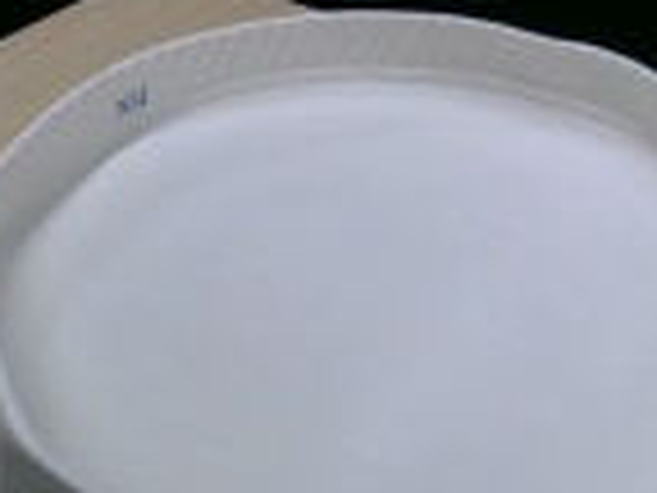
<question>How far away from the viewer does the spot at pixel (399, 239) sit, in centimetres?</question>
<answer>7.8 cm</answer>
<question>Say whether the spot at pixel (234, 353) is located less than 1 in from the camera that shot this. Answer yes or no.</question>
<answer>No</answer>
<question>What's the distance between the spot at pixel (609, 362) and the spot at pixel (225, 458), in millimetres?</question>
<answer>27 mm</answer>
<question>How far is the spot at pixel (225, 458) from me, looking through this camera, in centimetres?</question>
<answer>6.2 cm</answer>
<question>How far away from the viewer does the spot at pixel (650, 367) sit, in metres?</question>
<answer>0.069 m</answer>
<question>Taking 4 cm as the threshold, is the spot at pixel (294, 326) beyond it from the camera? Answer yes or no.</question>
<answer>Yes</answer>
